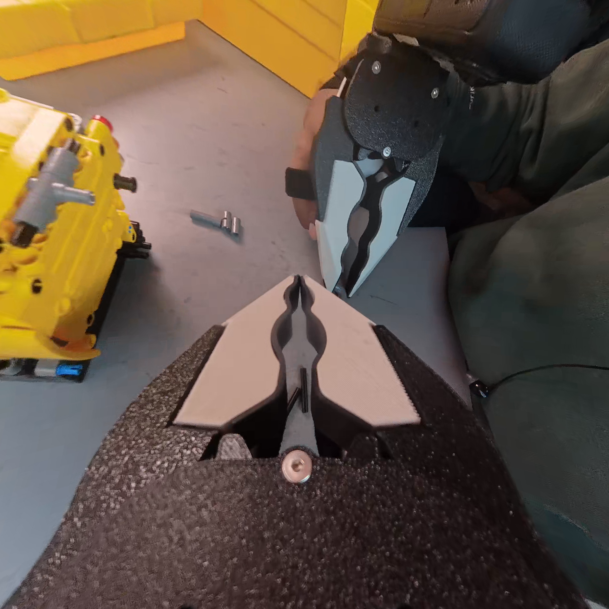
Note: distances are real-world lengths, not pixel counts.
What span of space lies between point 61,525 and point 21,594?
0.129m

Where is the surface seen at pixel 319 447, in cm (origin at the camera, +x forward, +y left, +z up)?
(17.8, -1.0, -9.9)

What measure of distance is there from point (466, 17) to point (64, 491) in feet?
0.891

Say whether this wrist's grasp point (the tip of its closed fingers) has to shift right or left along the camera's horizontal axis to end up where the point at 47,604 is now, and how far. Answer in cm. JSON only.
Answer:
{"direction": "left", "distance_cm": 3.8}

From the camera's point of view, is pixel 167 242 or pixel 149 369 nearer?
pixel 149 369

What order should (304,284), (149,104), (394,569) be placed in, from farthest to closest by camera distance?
1. (149,104)
2. (304,284)
3. (394,569)

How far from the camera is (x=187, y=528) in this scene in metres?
0.044

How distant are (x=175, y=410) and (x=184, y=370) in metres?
0.014

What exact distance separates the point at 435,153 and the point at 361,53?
81 millimetres

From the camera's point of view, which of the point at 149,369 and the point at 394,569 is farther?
the point at 149,369

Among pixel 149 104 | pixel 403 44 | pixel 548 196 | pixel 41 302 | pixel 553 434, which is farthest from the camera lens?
pixel 548 196

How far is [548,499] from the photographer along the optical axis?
0.177m

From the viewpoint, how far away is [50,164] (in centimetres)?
8.6

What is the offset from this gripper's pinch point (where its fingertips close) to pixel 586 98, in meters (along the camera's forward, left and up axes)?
(0.092, -0.270, 0.183)

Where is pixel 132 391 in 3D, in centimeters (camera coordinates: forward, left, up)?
(15.6, 10.5, -5.3)

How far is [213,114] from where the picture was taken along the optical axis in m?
0.266

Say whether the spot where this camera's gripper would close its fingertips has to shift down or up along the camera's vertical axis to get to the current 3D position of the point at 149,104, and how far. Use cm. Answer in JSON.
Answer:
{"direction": "up", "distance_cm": 17.6}

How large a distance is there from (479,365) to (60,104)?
41.8cm

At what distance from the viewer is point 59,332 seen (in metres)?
0.109

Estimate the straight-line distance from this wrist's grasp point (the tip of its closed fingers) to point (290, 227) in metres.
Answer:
0.109

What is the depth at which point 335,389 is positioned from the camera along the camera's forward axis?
7.3cm

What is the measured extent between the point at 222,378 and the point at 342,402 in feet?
0.117

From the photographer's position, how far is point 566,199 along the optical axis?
21.9 centimetres

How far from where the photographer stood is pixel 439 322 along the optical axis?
0.259 m

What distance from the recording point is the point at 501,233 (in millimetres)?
280

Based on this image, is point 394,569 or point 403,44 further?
point 403,44

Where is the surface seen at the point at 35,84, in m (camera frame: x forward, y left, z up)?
(0.212, 0.223, 0.182)
